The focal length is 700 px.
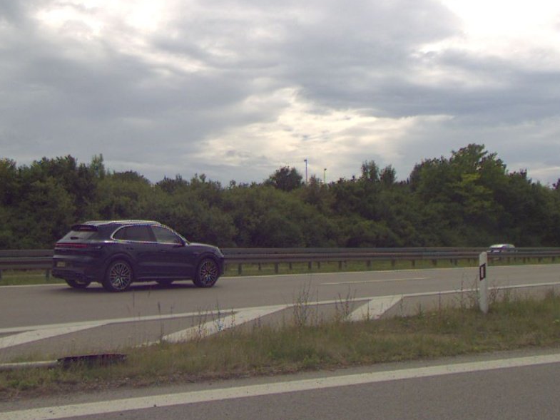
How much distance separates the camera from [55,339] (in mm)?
8207

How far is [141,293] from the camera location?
1471 cm

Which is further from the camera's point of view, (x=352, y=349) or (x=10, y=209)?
(x=10, y=209)

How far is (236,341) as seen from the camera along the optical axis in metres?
7.86

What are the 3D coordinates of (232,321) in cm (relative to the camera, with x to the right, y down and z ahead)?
(-66, 143, 931)

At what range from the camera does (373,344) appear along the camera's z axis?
841 centimetres

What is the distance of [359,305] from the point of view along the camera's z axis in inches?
516

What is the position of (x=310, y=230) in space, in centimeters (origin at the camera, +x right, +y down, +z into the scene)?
(233, 162, 5932)

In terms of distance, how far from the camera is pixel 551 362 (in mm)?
8160

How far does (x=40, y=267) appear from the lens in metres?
15.1

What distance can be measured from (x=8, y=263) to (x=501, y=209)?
7589 centimetres

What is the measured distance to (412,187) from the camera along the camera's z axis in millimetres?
82820

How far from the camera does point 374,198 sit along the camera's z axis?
2741 inches

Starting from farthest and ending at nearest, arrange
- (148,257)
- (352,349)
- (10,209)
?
(10,209), (148,257), (352,349)

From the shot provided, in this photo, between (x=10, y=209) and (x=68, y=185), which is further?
(x=68, y=185)

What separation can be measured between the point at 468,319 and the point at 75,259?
884cm

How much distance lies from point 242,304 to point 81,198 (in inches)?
1277

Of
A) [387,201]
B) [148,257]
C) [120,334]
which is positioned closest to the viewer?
[120,334]

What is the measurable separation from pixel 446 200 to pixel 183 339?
74758mm

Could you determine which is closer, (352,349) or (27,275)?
(352,349)

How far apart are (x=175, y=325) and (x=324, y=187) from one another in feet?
193

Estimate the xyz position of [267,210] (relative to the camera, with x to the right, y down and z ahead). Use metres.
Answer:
(-1.16, 0.05, 55.41)

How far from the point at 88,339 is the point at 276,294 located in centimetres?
775
